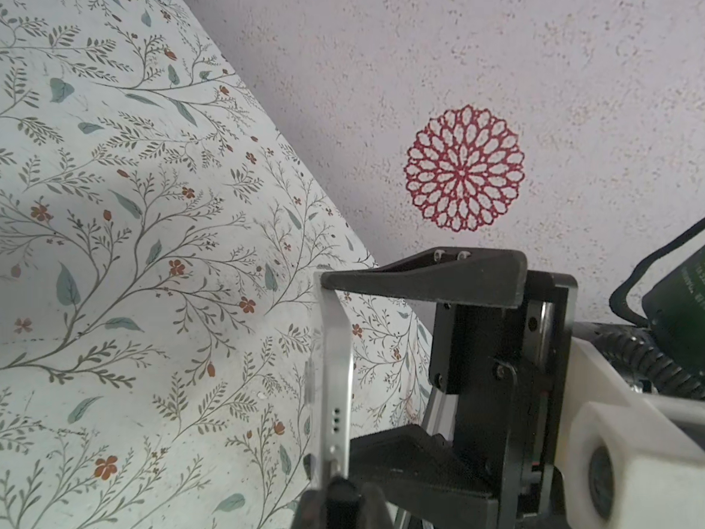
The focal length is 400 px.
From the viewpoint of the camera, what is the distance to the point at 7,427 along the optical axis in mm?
223

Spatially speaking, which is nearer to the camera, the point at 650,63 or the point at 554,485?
the point at 554,485

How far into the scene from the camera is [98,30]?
41.7 centimetres

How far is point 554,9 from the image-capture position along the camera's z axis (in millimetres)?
490

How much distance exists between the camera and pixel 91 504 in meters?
0.232

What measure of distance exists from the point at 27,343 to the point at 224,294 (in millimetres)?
150

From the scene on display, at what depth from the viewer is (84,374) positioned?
0.858ft

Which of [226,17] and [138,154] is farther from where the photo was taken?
[226,17]

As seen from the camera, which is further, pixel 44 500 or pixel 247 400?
pixel 247 400

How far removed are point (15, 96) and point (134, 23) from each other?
0.194 meters

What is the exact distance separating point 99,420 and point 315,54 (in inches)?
21.38

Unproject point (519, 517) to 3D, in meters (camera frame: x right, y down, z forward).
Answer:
(0.072, 0.103, 0.171)

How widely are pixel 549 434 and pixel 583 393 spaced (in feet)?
0.090

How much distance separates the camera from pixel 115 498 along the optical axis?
24.1cm

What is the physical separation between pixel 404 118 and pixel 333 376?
1.822ft

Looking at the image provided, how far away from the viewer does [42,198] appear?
0.977ft

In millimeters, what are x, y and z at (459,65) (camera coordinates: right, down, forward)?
(143, -250, 551)

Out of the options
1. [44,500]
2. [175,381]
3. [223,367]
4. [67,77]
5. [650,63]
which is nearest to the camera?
[44,500]

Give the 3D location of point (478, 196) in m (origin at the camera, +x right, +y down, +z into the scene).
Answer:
(0.187, -0.094, 0.605)

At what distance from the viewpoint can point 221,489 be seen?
0.941ft

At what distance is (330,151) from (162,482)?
1.694 ft

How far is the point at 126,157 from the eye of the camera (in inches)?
14.41

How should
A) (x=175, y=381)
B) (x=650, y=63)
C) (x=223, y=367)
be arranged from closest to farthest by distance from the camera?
1. (x=175, y=381)
2. (x=223, y=367)
3. (x=650, y=63)
